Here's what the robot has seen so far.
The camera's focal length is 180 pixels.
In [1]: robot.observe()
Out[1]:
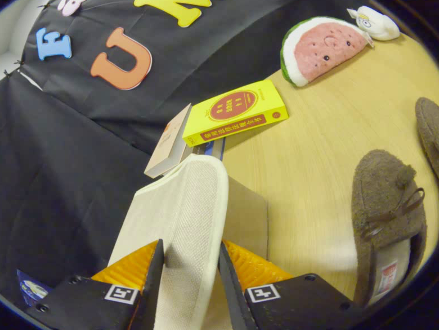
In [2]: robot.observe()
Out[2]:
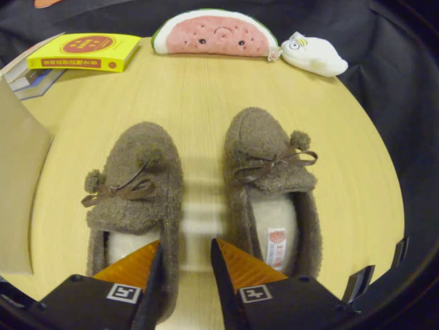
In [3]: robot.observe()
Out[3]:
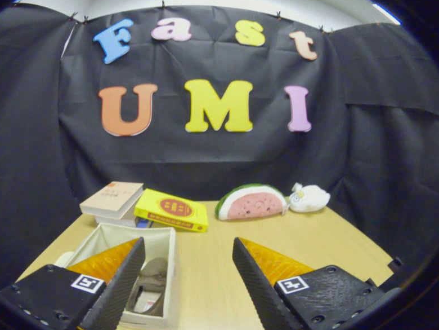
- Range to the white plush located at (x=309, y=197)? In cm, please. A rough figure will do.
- about 71 centimeters
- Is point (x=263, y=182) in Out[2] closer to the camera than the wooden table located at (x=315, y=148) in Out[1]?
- yes
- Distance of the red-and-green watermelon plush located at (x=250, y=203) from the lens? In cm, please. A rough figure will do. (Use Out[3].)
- about 68 centimeters
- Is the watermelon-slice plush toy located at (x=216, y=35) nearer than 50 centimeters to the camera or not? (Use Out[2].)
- yes
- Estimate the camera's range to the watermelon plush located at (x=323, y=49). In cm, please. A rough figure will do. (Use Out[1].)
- about 27 centimeters
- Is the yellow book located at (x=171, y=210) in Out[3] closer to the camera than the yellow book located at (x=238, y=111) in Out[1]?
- no
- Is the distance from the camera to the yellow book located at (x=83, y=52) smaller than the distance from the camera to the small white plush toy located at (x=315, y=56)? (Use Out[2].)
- yes
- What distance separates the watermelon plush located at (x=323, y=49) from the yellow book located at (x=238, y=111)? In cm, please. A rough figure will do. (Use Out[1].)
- about 29 centimeters
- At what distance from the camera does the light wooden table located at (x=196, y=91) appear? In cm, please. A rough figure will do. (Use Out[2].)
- about 28 centimeters
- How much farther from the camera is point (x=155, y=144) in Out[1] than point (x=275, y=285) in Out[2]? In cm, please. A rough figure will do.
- 94 centimeters
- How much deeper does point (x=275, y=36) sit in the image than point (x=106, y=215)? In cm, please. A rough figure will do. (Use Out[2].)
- about 43 centimeters
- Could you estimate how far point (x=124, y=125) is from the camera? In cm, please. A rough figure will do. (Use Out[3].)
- about 89 centimeters
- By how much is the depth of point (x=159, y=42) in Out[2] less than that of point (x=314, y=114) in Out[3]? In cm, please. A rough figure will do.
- 70 centimeters
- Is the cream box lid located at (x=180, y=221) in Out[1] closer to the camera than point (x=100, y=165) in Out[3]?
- yes
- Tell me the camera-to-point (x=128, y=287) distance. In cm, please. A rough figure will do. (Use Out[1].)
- about 6 centimeters
